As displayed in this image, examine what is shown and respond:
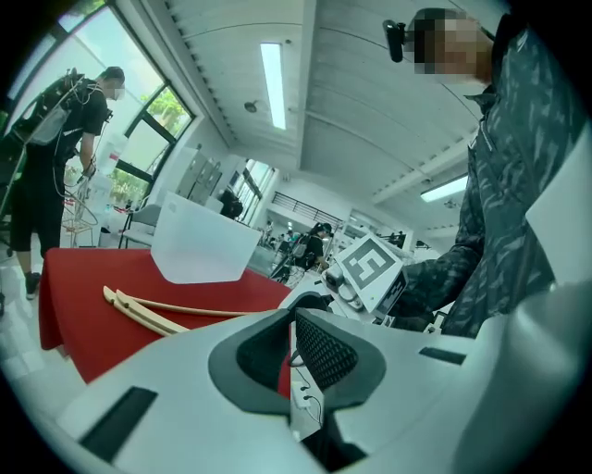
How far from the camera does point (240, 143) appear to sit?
3134mm

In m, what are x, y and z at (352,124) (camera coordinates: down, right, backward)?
(-1.659, 0.840, -1.616)

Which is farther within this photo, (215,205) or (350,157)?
(215,205)

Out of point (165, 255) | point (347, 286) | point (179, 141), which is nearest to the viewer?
point (347, 286)

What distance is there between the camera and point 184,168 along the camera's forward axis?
1.88 m

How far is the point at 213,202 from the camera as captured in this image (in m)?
2.90

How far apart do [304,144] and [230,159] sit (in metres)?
2.20

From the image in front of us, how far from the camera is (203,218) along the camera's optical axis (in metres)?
0.35

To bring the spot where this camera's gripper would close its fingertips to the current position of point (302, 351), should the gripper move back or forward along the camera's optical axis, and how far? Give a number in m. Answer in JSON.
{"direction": "back", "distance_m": 0.022}

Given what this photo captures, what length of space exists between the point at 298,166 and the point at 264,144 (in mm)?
1028

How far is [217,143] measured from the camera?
268.5cm

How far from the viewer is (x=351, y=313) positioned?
0.16 m

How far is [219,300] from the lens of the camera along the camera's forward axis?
0.38 m

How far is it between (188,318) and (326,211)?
4276mm

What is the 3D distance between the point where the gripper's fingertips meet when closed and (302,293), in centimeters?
11.1

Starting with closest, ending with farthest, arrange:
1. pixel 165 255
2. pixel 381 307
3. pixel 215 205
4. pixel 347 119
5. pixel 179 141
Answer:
pixel 381 307 < pixel 165 255 < pixel 347 119 < pixel 179 141 < pixel 215 205

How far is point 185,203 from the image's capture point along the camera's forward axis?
0.31m

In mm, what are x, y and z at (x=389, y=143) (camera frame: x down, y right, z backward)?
(-1419, 1421, -1622)

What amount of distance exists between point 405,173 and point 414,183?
291 millimetres

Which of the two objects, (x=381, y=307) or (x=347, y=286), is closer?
(x=381, y=307)

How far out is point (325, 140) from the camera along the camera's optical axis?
7.090 feet

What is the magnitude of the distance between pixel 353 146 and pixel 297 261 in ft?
7.02

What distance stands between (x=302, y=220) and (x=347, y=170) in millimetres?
1952

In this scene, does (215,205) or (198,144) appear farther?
(215,205)

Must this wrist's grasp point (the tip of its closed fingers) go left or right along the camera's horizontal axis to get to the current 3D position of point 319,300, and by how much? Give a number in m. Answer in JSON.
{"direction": "right", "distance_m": 0.029}

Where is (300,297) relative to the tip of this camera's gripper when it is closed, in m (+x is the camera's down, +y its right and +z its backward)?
(0.041, 0.000, -0.102)

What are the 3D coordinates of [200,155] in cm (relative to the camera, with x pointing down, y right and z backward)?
(-147.6, -169.4, -200.4)
